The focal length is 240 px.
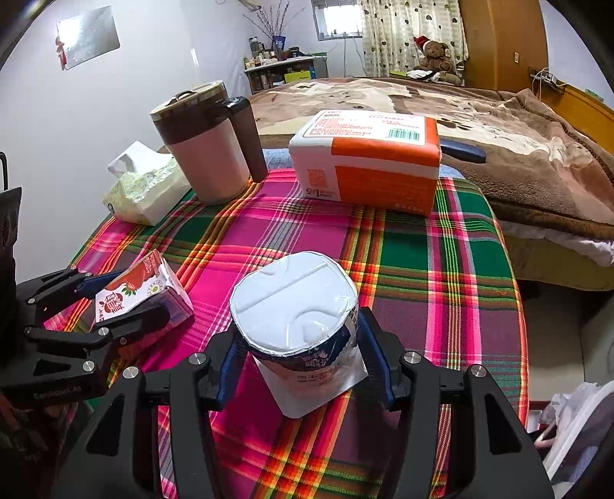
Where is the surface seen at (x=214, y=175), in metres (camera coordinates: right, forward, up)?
(-0.094, 0.234, 0.086)

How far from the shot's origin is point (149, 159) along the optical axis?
0.906 ft

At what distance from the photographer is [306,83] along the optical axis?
1219 millimetres

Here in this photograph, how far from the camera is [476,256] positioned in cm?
14.8

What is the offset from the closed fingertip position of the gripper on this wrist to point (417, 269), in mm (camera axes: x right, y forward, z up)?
(82, 25, 26)

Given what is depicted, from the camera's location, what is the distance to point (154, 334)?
138 mm

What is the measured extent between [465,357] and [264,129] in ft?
2.21

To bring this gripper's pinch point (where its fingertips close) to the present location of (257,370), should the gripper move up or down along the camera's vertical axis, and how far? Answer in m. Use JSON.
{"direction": "down", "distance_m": 0.031}

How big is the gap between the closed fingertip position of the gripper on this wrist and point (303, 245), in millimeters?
76

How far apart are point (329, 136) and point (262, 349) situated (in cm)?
17.1

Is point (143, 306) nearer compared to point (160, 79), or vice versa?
point (143, 306)

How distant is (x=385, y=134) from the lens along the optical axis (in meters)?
0.16

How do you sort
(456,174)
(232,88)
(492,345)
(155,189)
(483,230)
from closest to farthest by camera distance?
(492,345) < (483,230) < (456,174) < (155,189) < (232,88)

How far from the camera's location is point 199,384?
0.07 metres

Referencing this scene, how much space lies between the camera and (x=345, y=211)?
20.9 cm

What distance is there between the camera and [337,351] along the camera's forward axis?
3.42 inches

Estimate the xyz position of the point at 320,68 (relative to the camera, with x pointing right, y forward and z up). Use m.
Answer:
(0.188, 1.723, 1.763)

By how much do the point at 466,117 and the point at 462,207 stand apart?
76.9 centimetres

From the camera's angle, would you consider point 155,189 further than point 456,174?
Yes

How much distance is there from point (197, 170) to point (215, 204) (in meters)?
0.05

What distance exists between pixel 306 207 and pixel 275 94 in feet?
3.57

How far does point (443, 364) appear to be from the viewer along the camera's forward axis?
4.12 inches

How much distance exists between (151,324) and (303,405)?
0.10 meters

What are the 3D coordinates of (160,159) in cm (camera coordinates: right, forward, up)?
(-20.7, 28.3, 14.1)

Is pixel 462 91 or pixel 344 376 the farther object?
pixel 462 91

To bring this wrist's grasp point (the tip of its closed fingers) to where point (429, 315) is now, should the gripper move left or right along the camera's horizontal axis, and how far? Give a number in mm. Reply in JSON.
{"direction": "right", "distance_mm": 79}

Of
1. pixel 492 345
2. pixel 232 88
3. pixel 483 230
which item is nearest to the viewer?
pixel 492 345
